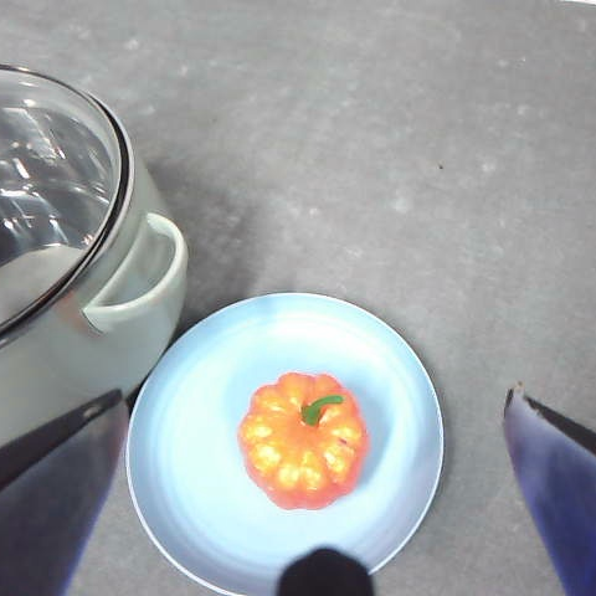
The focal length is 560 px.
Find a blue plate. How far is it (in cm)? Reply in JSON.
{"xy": [209, 518], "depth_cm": 35.2}
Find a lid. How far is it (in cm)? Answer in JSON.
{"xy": [15, 174], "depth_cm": 41.8}
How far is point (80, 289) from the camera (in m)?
0.293
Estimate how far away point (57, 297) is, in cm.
28.5
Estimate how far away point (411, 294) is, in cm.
43.1
